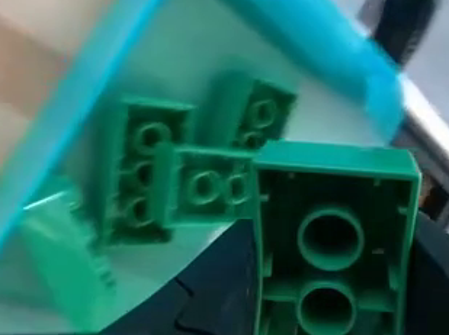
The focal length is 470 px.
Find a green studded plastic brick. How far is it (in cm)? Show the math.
Location: (201, 196)
Edge pixels: (200, 223), (202, 148)
Apparent span = sqrt((202 - 200)^2 + (223 - 148)^2) = 75 px
True span ≈ 3.1 cm
Depth = focal length * true span / apparent span = 470 * 3.1 / 75 = 19.4 cm
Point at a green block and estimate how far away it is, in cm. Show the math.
Location: (253, 103)
Edge pixels: (210, 102), (283, 127)
Apparent span = sqrt((283 - 210)^2 + (127 - 102)^2) = 77 px
True span ≈ 3.8 cm
Depth = focal length * true span / apparent span = 470 * 3.8 / 77 = 23.2 cm
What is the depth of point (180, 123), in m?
0.202
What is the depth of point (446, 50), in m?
1.634
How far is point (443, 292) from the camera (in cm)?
7.2
